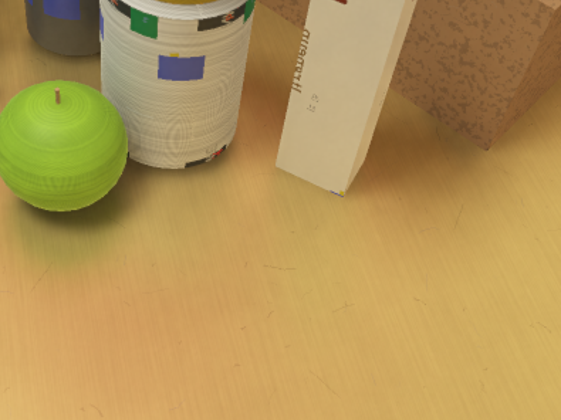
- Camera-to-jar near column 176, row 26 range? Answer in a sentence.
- As far as I can tell, the jar near column 176, row 26 is 17.4 inches from the camera.
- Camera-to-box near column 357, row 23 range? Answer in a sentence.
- As far as I can tell, the box near column 357, row 23 is 17.5 inches from the camera.
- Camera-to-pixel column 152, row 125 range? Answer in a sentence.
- As far as I can tell, pixel column 152, row 125 is 19.7 inches from the camera.
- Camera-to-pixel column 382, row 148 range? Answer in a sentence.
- As far as I can tell, pixel column 382, row 148 is 22.6 inches from the camera.
